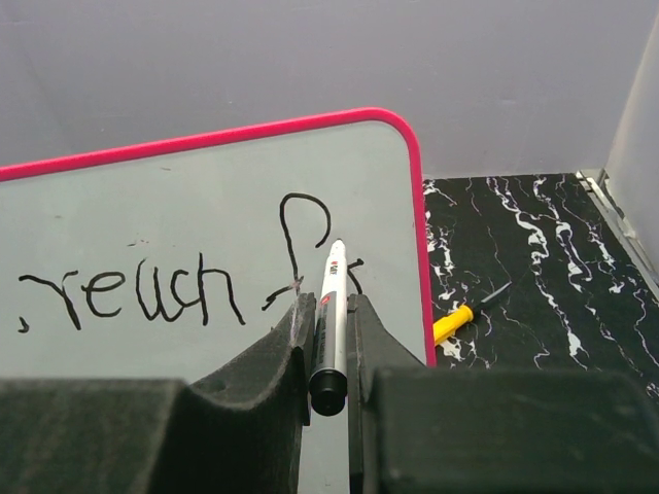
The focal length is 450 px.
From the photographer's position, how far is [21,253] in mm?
224

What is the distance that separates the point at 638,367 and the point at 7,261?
489mm

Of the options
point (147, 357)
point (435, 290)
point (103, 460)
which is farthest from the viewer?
point (435, 290)

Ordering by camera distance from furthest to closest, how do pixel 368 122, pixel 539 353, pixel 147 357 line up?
pixel 539 353
pixel 147 357
pixel 368 122

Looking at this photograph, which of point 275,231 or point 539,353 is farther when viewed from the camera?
point 539,353

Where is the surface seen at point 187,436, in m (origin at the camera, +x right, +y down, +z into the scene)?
(-0.011, 0.014, 0.034)

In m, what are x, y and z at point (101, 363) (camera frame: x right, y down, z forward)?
(-0.125, 0.064, 0.251)

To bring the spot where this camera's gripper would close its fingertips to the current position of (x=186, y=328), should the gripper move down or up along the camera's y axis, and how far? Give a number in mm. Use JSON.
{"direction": "down", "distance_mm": 26}

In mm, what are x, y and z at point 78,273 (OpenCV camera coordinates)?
(-126, 13, 231)

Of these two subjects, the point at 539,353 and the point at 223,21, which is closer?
the point at 539,353

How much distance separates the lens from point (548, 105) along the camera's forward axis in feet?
1.923

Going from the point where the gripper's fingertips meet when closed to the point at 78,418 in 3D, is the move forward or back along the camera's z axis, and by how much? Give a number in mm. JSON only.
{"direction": "back", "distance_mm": 116}

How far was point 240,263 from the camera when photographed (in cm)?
24.2

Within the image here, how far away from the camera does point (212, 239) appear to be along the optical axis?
9.27 inches

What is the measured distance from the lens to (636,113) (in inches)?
22.04

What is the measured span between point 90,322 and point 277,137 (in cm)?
13.9

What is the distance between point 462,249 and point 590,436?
52.3cm

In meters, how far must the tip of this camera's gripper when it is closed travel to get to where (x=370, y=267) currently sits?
0.107

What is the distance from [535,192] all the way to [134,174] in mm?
544

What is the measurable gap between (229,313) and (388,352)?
17.6cm

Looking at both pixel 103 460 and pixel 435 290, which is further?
pixel 435 290

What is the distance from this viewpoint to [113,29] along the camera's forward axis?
56.3cm

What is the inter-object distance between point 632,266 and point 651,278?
64mm

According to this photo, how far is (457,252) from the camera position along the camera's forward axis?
52.9cm

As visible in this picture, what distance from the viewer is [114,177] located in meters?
0.219

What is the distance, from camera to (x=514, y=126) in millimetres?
606

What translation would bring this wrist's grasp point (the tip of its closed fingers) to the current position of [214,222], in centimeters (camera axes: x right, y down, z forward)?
(-6.0, -3.2, 8.3)
